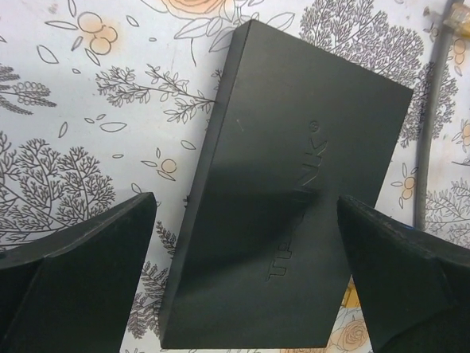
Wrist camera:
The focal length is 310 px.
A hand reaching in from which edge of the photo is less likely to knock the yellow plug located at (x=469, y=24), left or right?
left
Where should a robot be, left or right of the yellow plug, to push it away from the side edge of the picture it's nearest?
right
